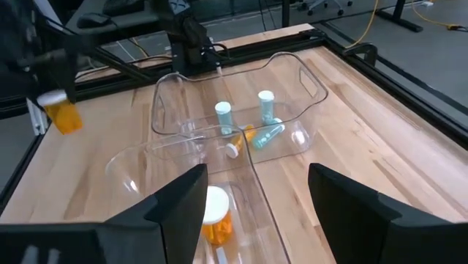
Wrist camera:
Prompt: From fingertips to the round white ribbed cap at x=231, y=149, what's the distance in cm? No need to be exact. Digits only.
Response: 29

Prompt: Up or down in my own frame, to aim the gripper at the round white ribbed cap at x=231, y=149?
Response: down

